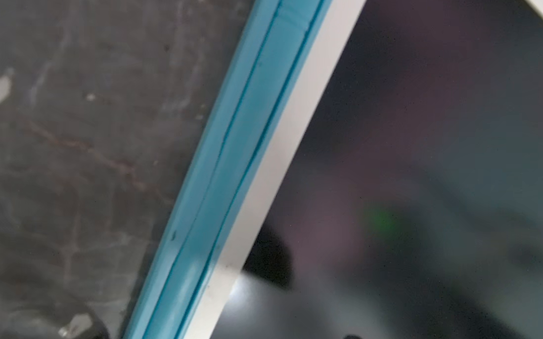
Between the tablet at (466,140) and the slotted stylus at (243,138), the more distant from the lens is the tablet.
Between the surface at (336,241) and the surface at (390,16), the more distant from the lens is the surface at (336,241).
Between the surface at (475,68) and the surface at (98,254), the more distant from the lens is the surface at (475,68).
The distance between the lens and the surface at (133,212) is 0.080 m.
